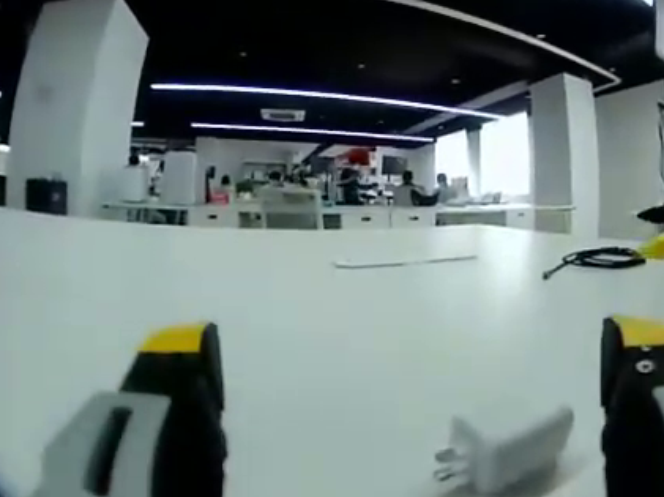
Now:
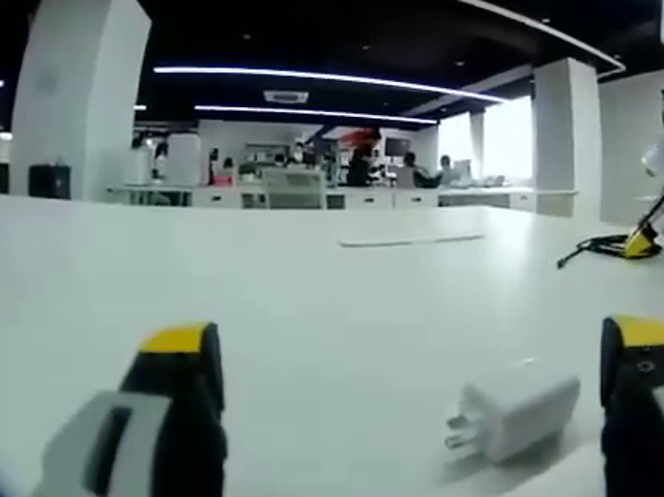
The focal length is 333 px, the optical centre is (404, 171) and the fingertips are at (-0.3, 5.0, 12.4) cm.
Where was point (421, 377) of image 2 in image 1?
[412, 404]
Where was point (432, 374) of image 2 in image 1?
[424, 401]
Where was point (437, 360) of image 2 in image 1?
[429, 386]
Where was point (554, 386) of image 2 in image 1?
[545, 420]
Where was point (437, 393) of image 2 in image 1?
[428, 421]
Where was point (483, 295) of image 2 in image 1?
[479, 317]
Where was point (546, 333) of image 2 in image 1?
[542, 358]
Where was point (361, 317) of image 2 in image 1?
[353, 341]
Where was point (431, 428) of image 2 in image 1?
[421, 457]
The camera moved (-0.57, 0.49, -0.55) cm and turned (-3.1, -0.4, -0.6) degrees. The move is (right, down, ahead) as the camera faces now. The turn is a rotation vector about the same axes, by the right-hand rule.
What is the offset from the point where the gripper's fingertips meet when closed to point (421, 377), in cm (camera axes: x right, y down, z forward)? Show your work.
Match in image 1: (412, 404)
Lens distortion: too large to triangulate
Depth: about 18.1 cm
Right of the camera: about 1.1 cm
Down from the camera: about 13.0 cm
Offset = (right, down, depth) - fingertips = (1.1, 13.0, 18.1) - (-0.3, 5.0, 12.4) = (1.4, 8.0, 5.7) cm
Between the fingers? no
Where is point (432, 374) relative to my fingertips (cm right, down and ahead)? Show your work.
Match in image 1: (424, 401)
Lens distortion: too large to triangulate
Depth: about 18.5 cm
Right of the camera: about 1.8 cm
Down from the camera: about 13.1 cm
Offset = (right, down, depth) - fingertips = (1.8, 13.1, 18.5) - (-0.3, 5.0, 12.4) = (2.1, 8.1, 6.1) cm
Between the fingers? no
